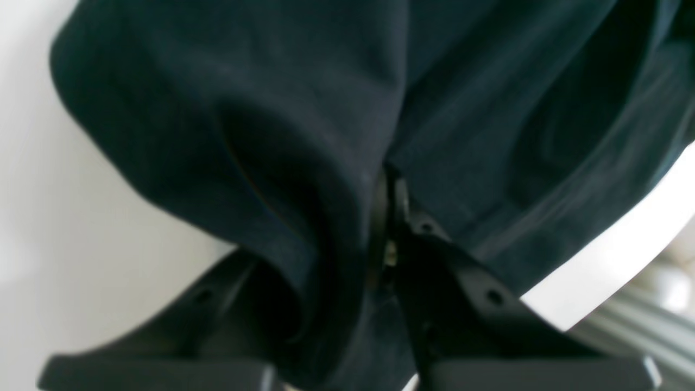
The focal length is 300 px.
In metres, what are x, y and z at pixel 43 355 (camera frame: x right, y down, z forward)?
(-0.107, 0.054, 0.099)

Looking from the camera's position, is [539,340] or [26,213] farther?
[26,213]

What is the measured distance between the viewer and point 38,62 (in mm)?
79

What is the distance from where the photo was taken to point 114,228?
0.309 feet

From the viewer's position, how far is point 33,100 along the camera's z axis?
80 mm

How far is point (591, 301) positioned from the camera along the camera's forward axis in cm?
22.4

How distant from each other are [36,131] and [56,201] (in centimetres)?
2.1

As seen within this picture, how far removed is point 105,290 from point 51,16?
8.4 cm

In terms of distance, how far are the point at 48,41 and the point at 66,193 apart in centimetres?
4.3

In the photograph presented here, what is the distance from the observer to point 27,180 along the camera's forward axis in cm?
8.5

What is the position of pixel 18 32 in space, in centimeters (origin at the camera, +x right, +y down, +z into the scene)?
(-8.9, -4.4, 7.6)

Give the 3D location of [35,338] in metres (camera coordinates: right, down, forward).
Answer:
(-0.107, 0.047, 0.096)

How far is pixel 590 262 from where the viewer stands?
21.1 cm

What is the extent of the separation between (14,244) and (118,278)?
0.095 ft

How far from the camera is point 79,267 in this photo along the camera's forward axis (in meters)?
0.095

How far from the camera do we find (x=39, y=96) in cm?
8.0

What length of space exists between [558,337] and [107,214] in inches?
4.85

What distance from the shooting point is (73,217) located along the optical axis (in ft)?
0.296
